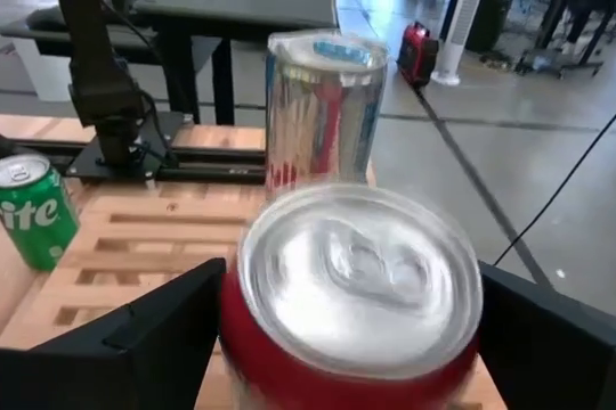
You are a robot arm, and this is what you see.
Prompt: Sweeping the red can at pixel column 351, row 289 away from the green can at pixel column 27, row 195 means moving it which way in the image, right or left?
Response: right

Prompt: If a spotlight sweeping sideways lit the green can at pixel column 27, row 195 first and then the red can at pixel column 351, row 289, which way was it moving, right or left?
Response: right

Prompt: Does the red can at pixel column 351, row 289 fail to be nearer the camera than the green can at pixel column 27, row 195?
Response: no

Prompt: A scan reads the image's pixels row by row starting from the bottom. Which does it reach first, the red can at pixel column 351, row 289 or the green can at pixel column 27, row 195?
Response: the red can

